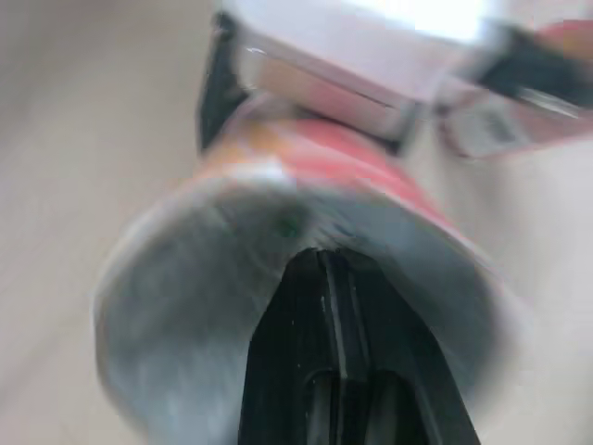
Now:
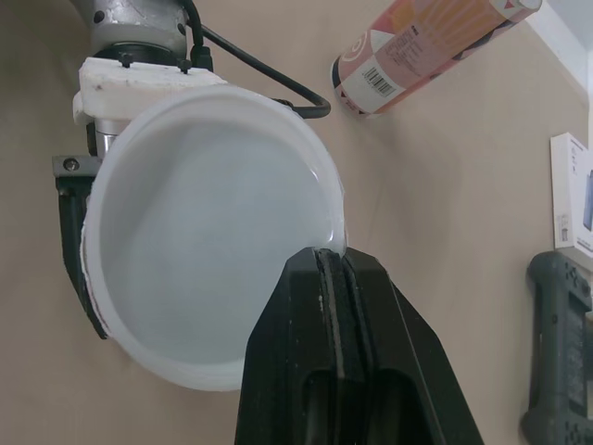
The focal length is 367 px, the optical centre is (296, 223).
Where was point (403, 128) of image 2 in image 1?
[509, 180]
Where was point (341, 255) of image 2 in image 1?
on the gripper
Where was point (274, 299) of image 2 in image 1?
on the gripper
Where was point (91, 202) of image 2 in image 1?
moved
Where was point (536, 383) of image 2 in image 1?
out of view
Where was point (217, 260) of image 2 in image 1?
out of view
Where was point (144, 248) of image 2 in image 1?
out of view
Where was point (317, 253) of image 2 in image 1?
on the gripper
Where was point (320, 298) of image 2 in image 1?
on the gripper
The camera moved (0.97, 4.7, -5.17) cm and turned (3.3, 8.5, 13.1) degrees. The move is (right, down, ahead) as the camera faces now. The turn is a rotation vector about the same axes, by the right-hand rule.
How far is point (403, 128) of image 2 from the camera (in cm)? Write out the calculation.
Same point in image 1: (509, 180)
Lens distortion: small
Corrected for the turn = (509, 180) rotated by (-3.3, -8.5, -13.1) degrees = (429, 166)
Parallax in y = 166 − 128 = 38 px
Pixels from centre = 166 − 223 = -57 px
Depth = (focal length × move down − pixels from centre × move ahead) / parallax = (367 × 4.7 − (-57) × (-5.17)) / 38 = (1724.9 − 294.69) / 38 = 1430.21 / 38 = 37.6 cm
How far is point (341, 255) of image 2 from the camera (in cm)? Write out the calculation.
Same point in image 1: it moves with the camera, so can't triangulate
Depth ≈ 10.1 cm
